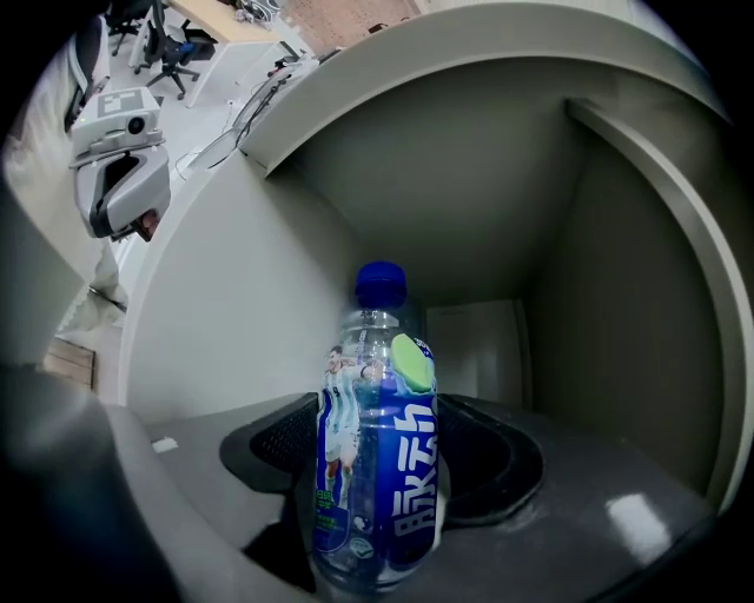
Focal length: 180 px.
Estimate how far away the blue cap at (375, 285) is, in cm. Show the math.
Physical size ~ 3.2 cm
Edge pixels: (356, 285), (405, 285)
Apparent size = 405 - 356 = 49 px
Depth = focal length * physical size / apparent size = 180 * 3.2 / 49 = 11.8 cm
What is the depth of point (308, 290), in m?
0.119
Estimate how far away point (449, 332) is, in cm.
34.5
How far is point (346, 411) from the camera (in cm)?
7.2
